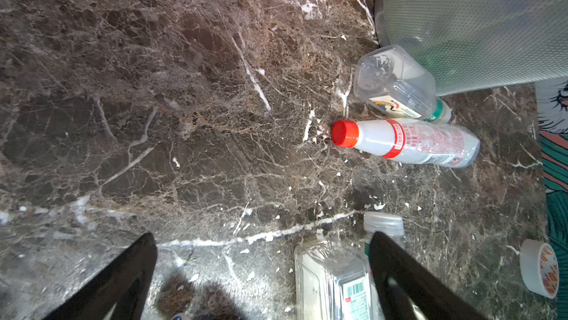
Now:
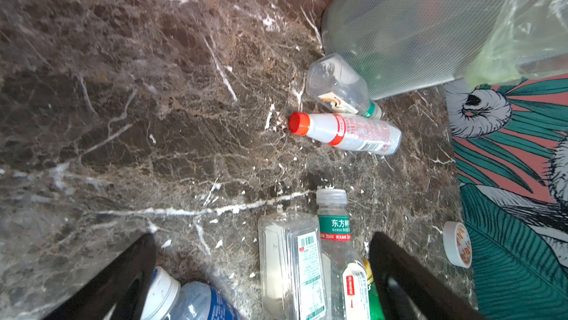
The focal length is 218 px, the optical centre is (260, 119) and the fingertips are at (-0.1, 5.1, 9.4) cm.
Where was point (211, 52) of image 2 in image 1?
[240, 54]
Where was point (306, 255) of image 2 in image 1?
[353, 307]
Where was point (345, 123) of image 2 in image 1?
[405, 134]
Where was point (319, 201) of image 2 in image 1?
[367, 227]
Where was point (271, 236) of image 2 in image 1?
[310, 278]
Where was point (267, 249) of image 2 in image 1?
[306, 289]
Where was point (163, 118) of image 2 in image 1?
[187, 137]
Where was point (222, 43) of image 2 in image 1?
[253, 40]
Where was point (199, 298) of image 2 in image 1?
out of view
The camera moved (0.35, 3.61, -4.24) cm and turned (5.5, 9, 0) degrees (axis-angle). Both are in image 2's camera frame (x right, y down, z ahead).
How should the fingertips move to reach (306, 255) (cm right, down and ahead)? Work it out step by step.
In image 1: (353, 307)
Lens distortion: small
Without the rotation = (353, 307) rotated by (-5.5, -9, 0) degrees = (321, 335)
Disparity in y = 335 - 255 = 80 px
Pixels from centre = 335 - 119 = 216 px
Depth = (focal length · move down - pixels from centre · move ahead) / disparity = (218 · 3.61 - 216 · (-4.24)) / 80 = (786.98 - (-915.84)) / 80 = 1702.82 / 80 = 21.3 cm
Right of the camera ≈ 4.5 cm
Down from the camera ≈ 12.5 cm
From the fingertips = (right, down, depth) - fingertips = (4.5, 12.5, 21.3) - (-0.1, 5.1, 9.4) = (4.6, 7.4, 11.9) cm
Would the fingertips close on that exact spot? no
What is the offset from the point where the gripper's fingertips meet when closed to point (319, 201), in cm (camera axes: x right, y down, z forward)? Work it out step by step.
In image 1: (367, 227)
Lens distortion: small
Without the rotation = (367, 227) rotated by (-5.5, -9, 0) degrees = (332, 247)
Disparity in y = 247 - 201 = 46 px
Pixels from centre = 247 - 119 = 128 px
Depth = (focal length · move down - pixels from centre · move ahead) / disparity = (218 · 3.61 - 128 · (-4.24)) / 46 = (786.98 - (-542.72)) / 46 = 1329.7 / 46 = 28.9 cm
Right of the camera ≈ 7.8 cm
Down from the camera ≈ 10.1 cm
From the fingertips = (right, down, depth) - fingertips = (7.8, 10.1, 28.9) - (-0.1, 5.1, 9.4) = (7.9, 5.0, 19.5) cm
Would the fingertips close on that exact spot? no
